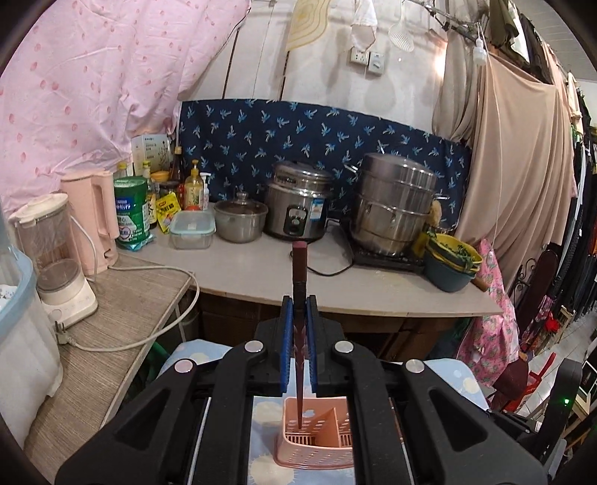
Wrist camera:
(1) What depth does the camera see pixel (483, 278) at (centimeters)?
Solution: 76.9 cm
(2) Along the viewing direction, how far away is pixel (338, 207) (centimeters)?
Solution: 106.8 cm
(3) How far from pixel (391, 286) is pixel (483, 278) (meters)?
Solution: 0.553 m
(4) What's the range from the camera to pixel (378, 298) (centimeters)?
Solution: 59.3 cm
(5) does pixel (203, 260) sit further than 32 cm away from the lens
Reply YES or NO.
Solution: YES
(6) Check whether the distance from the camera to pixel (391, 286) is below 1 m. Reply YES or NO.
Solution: YES
